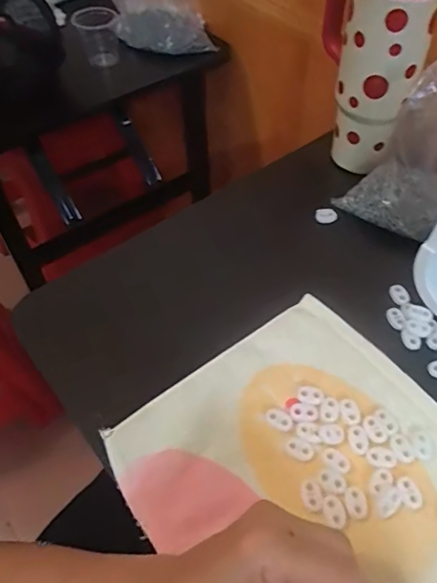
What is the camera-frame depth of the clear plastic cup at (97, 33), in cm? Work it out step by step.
Edge pixels: (94, 6), (94, 66)
Physical size parallel to the image plane ≈ 9.1 cm
Apparent size = 66 − 6 = 60 px
Focal length ≈ 500 px
Distance = focal length × physical size / apparent size = 500 × 9.1 / 60 = 75.8 cm
